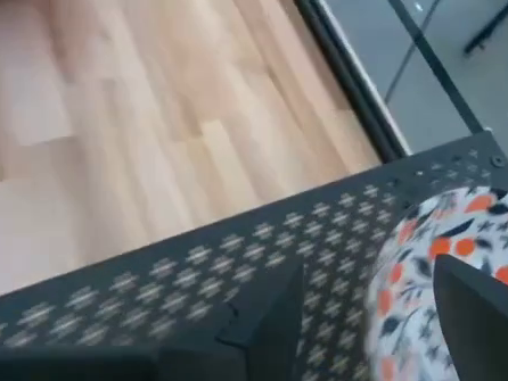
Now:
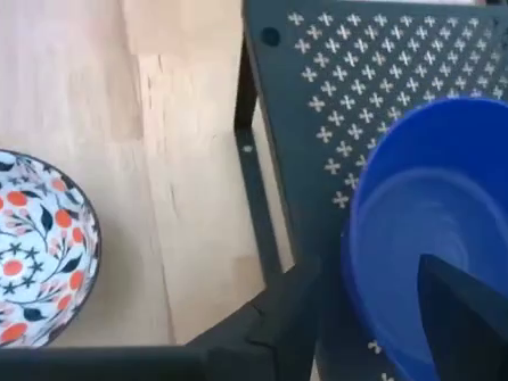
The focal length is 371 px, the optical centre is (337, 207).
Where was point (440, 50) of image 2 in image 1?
[180, 307]
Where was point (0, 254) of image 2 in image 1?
out of view
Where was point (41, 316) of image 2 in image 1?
out of view
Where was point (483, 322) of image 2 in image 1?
on the gripper
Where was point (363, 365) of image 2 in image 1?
out of view
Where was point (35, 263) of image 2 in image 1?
out of view
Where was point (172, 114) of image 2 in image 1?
out of view
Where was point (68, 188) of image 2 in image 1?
out of view
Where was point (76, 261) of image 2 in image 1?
out of view
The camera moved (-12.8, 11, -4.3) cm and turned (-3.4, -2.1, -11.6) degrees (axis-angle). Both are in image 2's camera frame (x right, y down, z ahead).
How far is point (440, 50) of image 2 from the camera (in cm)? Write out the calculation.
Same point in image 1: (180, 307)
Lens distortion: small
Without the rotation = (180, 307) rotated by (3.4, 2.1, 11.6) degrees = (183, 251)
Disparity in x = 183 − 440 = -257 px
Pixels from centre = 183 − 337 = -154 px
Depth = (focal length × move right − pixels from centre × move ahead) / disparity = (371 × (-12.8) − (-154) × (-4.3)) / (-257) = (-4748.8 − 662.2) / (-257) = -5411 / (-257) = 21.1 cm
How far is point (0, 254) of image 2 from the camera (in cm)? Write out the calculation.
Same point in image 1: out of view, so can't triangulate
Estimated depth ≈ 22.7 cm
